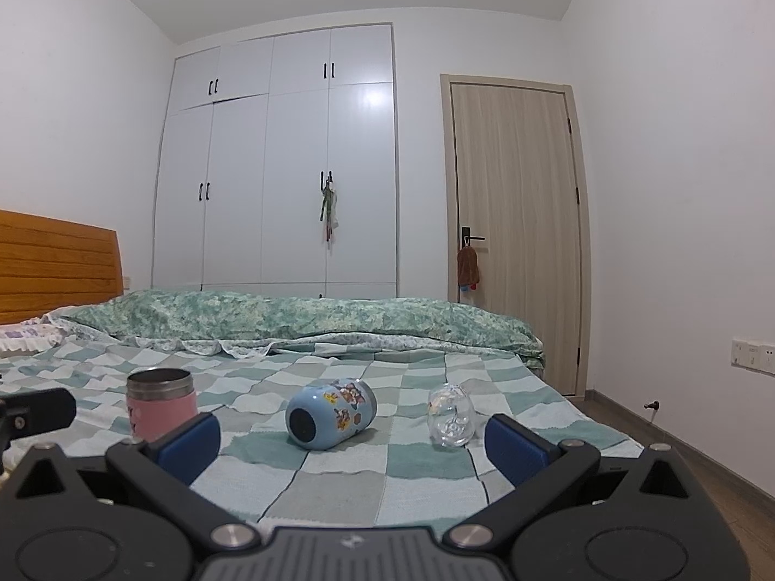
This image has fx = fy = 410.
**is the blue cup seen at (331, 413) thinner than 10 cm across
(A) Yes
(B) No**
A

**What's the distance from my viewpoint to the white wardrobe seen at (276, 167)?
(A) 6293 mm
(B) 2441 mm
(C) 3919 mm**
B

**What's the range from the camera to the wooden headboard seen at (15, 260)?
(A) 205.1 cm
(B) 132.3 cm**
B

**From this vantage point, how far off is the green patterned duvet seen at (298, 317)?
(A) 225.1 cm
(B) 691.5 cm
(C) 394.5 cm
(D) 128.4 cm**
D

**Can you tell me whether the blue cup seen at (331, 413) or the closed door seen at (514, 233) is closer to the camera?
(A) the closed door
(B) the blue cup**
B

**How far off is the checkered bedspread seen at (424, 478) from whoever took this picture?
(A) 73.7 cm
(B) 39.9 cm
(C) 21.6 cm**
B

